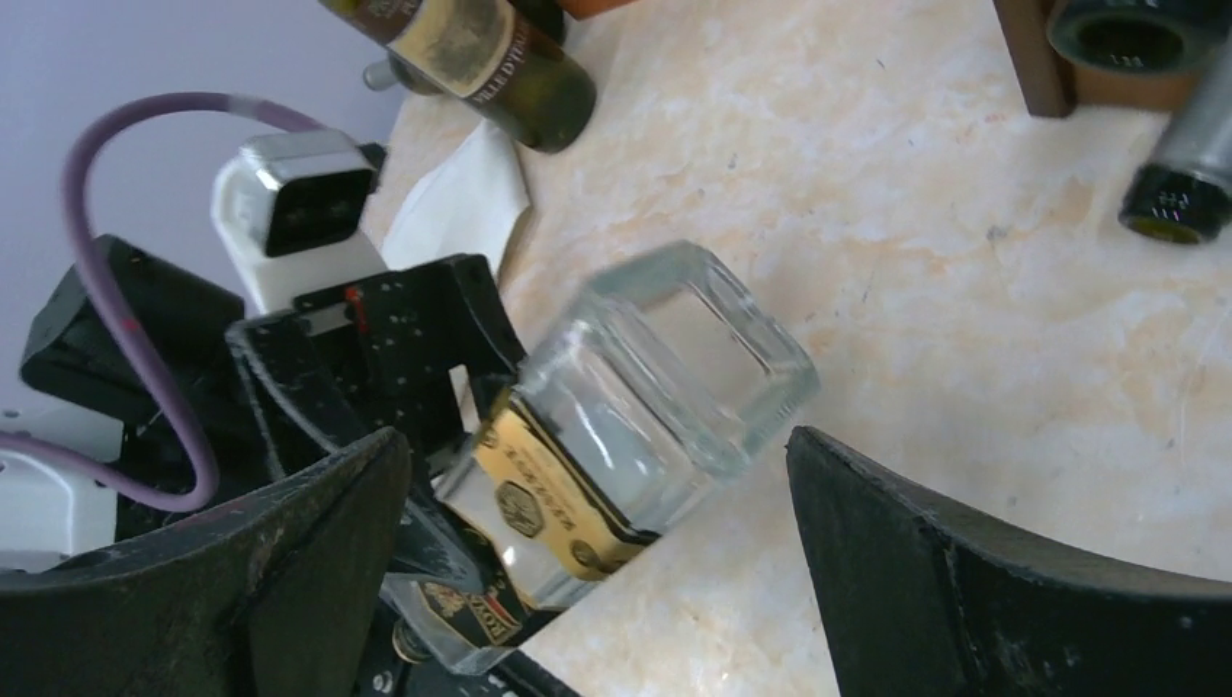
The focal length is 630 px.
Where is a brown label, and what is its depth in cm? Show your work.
Location: (554, 504)
Endpoints: (484, 431), (618, 567)
Size in pixels = sqrt((618 - 484)^2 + (567 - 431)^2) = 191 px
True size ≈ 5.5 cm
Distance from the camera = focal length * true size / size in pixels = 630 * 5.5 / 191 = 18.1 cm
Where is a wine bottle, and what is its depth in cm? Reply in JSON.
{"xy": [1144, 37], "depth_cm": 12.3}
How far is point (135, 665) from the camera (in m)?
0.062
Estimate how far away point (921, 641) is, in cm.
8.7
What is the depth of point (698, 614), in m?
0.302
